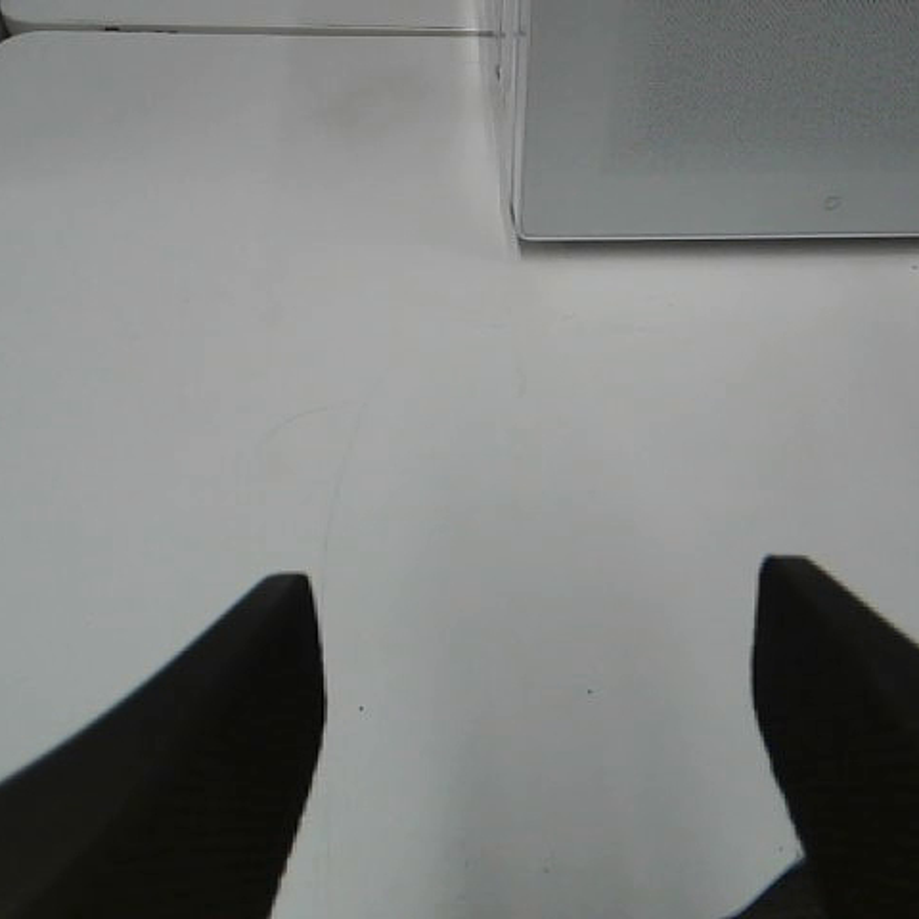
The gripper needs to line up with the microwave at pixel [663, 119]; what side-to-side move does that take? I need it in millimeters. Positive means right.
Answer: 67
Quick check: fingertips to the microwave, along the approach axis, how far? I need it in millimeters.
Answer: 382
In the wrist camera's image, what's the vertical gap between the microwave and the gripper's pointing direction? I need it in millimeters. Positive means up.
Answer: 44
